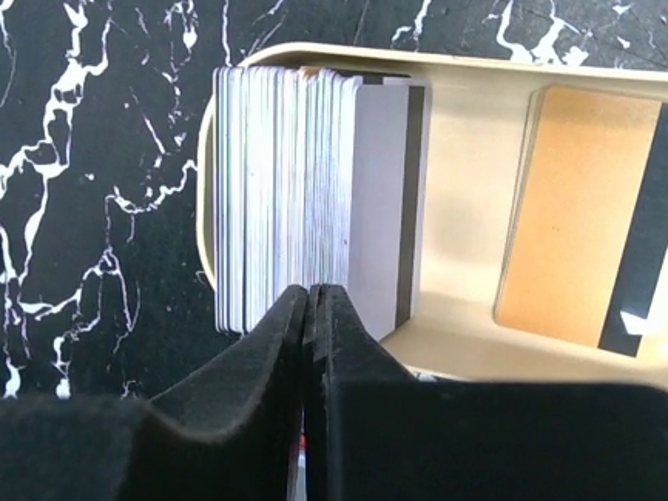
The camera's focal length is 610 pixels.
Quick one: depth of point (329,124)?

Roughly 171 mm

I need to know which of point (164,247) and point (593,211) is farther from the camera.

Point (164,247)

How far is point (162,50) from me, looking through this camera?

Roughly 249 mm

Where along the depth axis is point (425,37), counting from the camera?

Roughly 213 mm

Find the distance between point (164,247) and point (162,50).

Roughly 85 mm

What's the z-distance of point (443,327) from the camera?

Roughly 230 mm

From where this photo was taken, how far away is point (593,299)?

Roughly 209 mm

